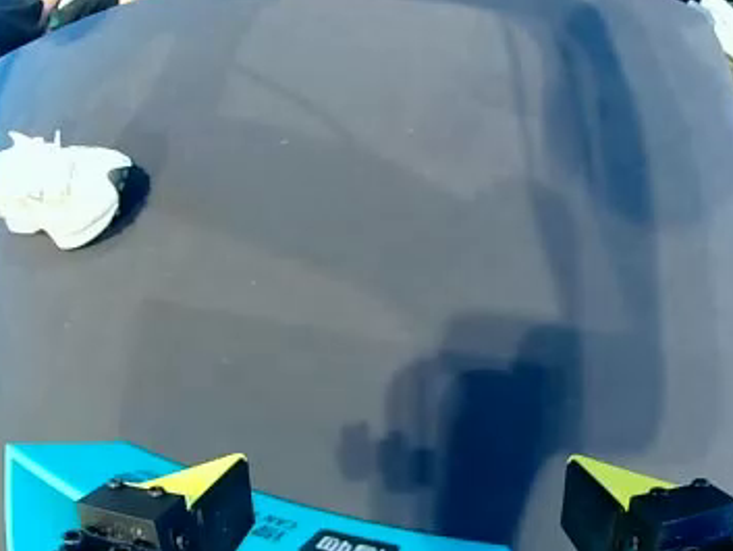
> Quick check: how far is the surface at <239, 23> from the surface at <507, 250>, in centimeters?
44.7
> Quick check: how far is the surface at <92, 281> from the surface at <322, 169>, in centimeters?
28.4
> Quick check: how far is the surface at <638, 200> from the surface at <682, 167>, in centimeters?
7.1
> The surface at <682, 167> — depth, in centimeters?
33.3
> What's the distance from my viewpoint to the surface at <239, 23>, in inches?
19.4
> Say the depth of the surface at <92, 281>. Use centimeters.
42.0
